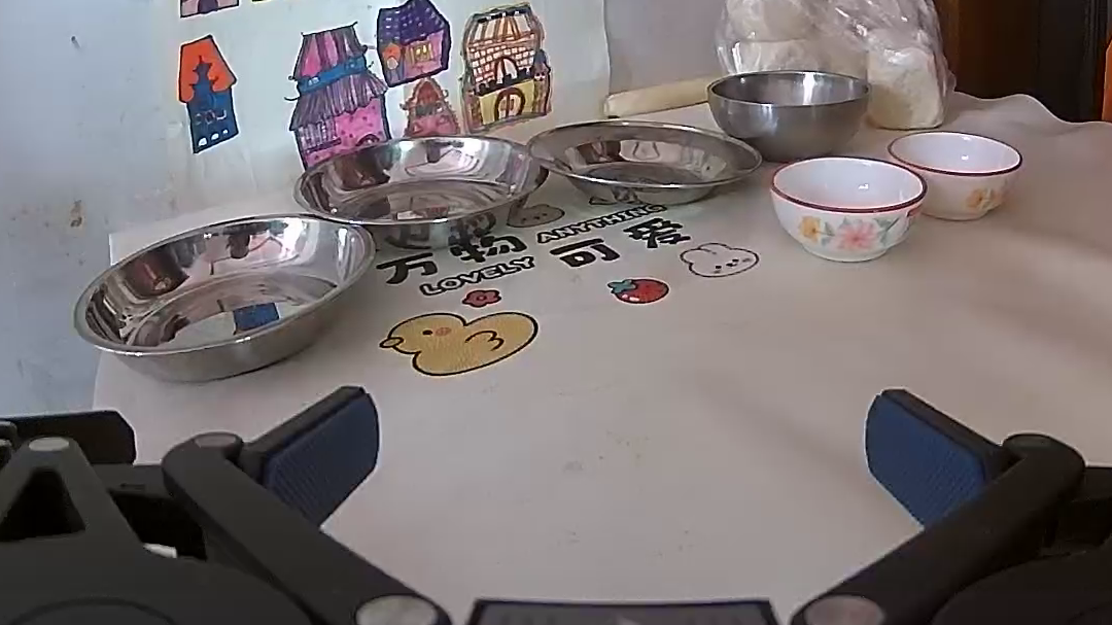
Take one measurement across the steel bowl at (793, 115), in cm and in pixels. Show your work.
True span ≈ 11.2 cm
Opposite edges: (714, 116), (864, 116)
Apparent span = 864 − 714 = 150 px
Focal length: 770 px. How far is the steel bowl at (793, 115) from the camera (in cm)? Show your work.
Distance = focal length × true span / apparent span = 770 × 11.2 / 150 = 57.5 cm
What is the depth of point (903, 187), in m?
0.422
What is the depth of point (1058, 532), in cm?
7.2
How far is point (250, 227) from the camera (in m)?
0.397
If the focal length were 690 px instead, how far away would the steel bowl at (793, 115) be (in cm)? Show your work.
Distance = focal length × true span / apparent span = 690 × 11.2 / 150 = 51.5 cm
